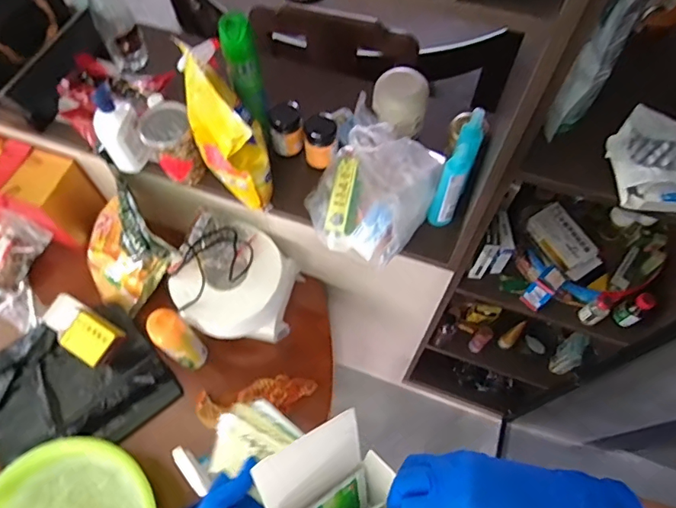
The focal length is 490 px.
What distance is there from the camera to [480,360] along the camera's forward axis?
1.294m

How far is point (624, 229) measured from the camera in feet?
3.224

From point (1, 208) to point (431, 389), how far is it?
4.332 ft

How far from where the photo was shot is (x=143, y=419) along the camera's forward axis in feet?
3.283

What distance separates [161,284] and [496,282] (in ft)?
2.345

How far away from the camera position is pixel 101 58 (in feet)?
3.556

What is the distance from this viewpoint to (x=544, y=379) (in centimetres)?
128.7

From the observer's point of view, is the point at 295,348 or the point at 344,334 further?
the point at 344,334

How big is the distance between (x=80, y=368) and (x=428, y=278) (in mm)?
809

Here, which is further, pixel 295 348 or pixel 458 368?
pixel 458 368

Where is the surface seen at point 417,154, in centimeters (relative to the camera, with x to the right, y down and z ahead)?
(13.4, -16.8, 83.3)

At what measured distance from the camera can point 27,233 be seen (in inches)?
44.01

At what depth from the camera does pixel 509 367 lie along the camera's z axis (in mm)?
1294

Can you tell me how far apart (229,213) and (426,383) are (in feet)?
3.114

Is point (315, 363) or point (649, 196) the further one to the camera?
point (315, 363)

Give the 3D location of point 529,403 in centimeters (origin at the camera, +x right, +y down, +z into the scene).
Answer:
(56.4, 44.3, 144.9)

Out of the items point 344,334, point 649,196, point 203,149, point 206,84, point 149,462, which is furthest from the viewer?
point 344,334

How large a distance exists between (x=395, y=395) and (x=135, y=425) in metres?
0.949

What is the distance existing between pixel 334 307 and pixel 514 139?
0.740 m

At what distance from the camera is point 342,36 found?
120.0 centimetres

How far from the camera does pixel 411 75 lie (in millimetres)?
931

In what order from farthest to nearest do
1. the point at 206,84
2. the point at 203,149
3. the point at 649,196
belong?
the point at 203,149
the point at 206,84
the point at 649,196

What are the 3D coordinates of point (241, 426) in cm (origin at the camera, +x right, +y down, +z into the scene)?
(-9.2, 16.4, 46.3)
